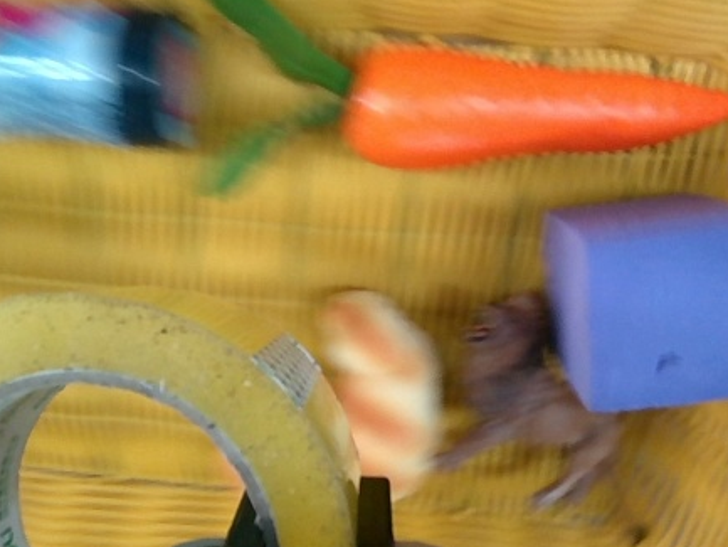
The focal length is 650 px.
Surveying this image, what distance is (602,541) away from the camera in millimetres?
307

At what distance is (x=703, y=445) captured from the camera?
26.2 cm

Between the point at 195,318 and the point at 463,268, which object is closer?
the point at 195,318

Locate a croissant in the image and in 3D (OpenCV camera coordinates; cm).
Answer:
[379,386], at (0.6, 4.5, 26.0)

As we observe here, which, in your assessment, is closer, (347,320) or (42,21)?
(42,21)

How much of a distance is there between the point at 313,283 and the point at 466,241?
0.218 ft

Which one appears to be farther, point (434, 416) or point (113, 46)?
point (434, 416)

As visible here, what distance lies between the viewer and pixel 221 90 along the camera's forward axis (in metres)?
0.248

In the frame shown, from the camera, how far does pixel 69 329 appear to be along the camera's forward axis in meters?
0.126

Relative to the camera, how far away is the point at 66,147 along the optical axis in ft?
0.850

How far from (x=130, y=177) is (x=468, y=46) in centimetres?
14.2

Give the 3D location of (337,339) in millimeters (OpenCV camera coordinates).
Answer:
(-11, 27, 266)

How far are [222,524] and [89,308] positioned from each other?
21.9cm

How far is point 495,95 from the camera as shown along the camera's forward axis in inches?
8.62

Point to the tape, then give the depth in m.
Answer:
(78, 462), 0.320 m

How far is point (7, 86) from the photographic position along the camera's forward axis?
203mm

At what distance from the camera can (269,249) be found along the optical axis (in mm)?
272

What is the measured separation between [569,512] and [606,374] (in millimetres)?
121

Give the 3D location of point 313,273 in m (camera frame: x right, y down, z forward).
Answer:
(-0.021, 0.000, 0.275)
